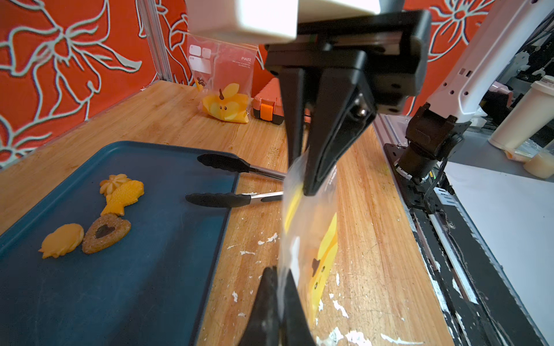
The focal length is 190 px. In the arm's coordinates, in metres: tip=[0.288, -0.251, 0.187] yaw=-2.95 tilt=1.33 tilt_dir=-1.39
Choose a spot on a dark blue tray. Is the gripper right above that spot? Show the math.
Dark blue tray: at (127, 294)
Spot straight below the gripper: (280, 276)
Offset right in the image ≈ -0.163 m
Offset up in the image ≈ 0.040 m (measured parallel to the ground, though from here the point appears below the landing spot)
Image right, in the arm's axes = (cos(yaw), sin(yaw)) = (cos(-2.95), sin(-2.95)) = (-0.982, -0.190)
Image up, in the arm's axes = (-sin(yaw), cos(yaw)) = (0.190, -0.982)
Move = offset right * image right + offset up * image up = -0.163 * (-0.982, -0.190) + 0.040 * (0.190, -0.982) = (0.168, -0.008) m
Goal = tip + move = (0.288, -0.251) + (0.168, -0.008) = (0.456, -0.259) m
Distance to move = sqrt(0.168^2 + (-0.008)^2) = 0.168 m
Lined up (within 0.02 m)? 0.168 >= 0.02, so no
